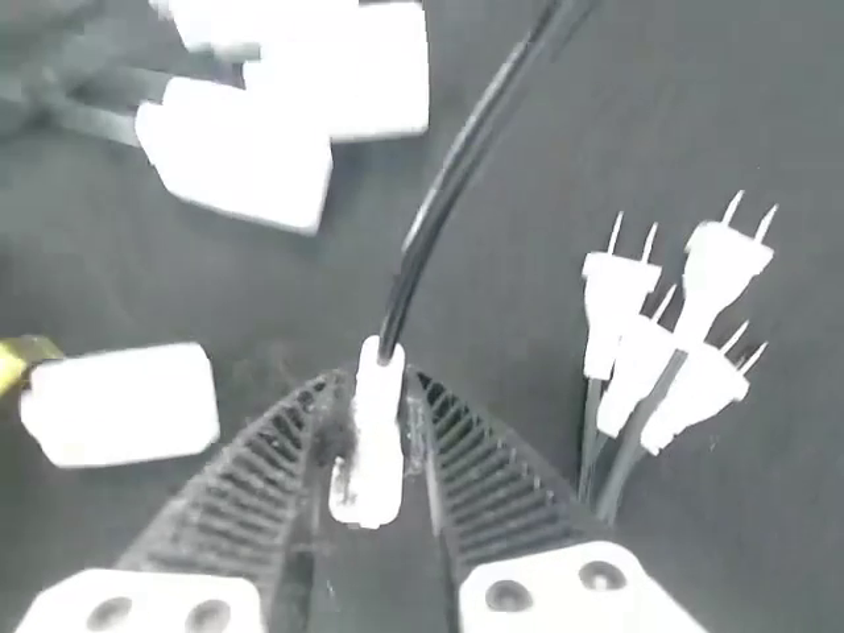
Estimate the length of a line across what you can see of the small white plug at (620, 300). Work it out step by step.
True span ≈ 2.1 cm
Endpoints: (586, 283), (640, 310)
Apparent span = √((640 − 586)² + (310 − 283)²) = 60 px
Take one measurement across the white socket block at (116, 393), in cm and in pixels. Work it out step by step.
True span ≈ 3.7 cm
Endpoints: (111, 352), (125, 464)
Apparent span = √((125 − 111)² + (464 − 352)²) = 113 px
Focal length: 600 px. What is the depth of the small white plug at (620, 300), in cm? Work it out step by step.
Depth = focal length × true span / apparent span = 600 × 2.1 / 60 = 21.0 cm
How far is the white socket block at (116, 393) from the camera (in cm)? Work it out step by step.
Depth = focal length × true span / apparent span = 600 × 3.7 / 113 = 19.6 cm
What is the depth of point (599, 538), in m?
0.08
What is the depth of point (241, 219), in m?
0.20
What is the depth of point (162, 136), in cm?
18.1
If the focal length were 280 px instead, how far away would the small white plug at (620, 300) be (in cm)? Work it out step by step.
Depth = focal length × true span / apparent span = 280 × 2.1 / 60 = 9.8 cm
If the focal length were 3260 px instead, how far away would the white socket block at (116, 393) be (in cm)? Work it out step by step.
Depth = focal length × true span / apparent span = 3260 × 3.7 / 113 = 106.7 cm
